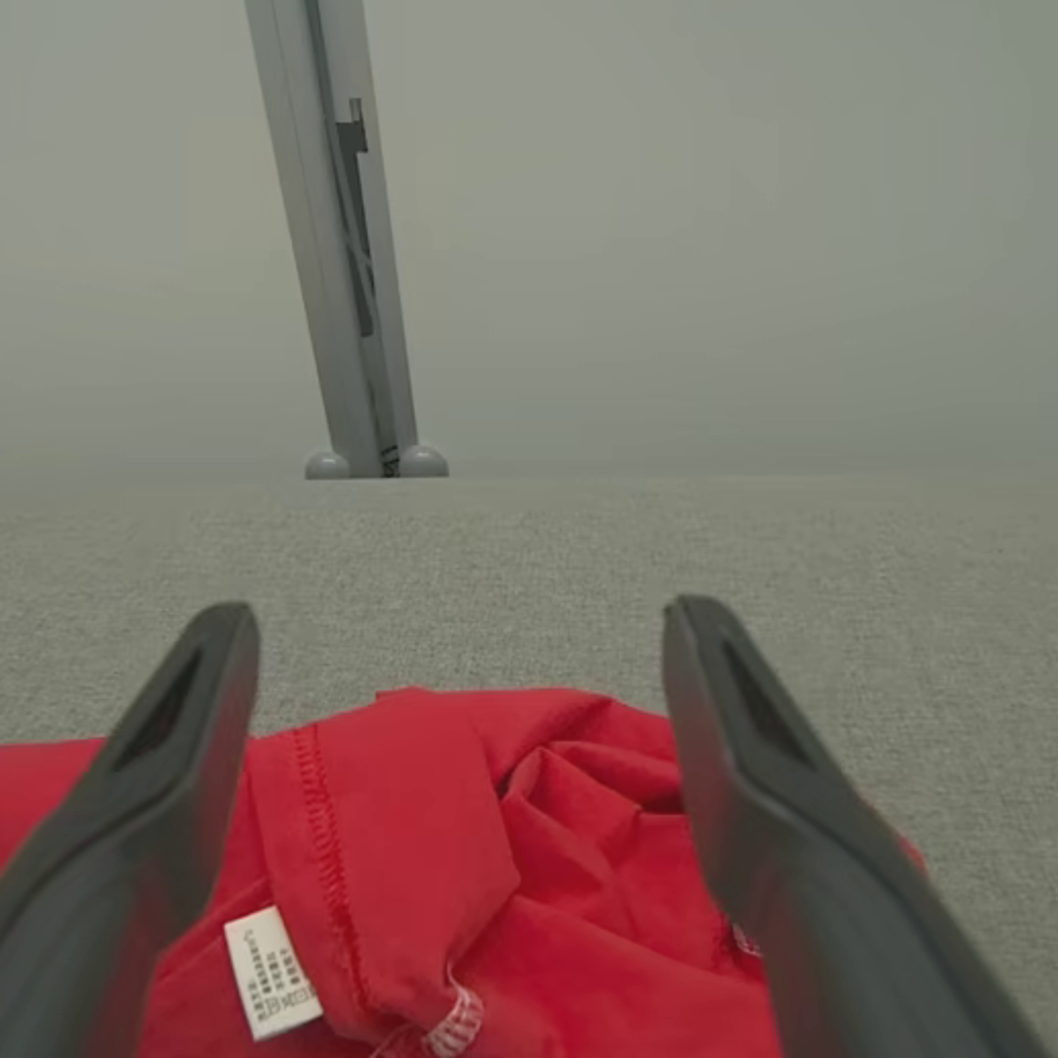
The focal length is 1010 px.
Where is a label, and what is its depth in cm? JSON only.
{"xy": [280, 999], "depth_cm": 20.0}
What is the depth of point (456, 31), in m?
0.641
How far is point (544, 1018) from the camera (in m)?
0.202
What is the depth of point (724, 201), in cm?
66.4
